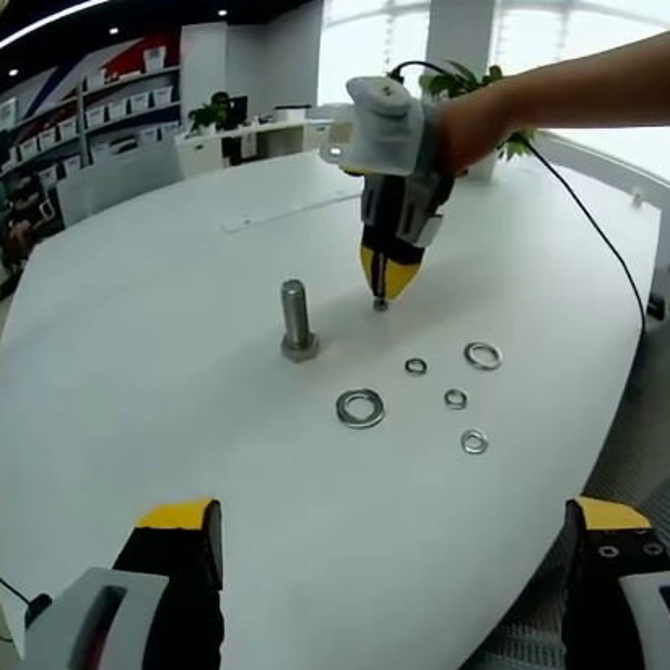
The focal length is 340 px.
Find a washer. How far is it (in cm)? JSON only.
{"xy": [352, 395], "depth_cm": 25.7}
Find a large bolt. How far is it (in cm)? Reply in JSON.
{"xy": [301, 340], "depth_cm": 27.4}
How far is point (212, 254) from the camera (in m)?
0.429
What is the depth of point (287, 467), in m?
0.207
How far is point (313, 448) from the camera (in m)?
0.220
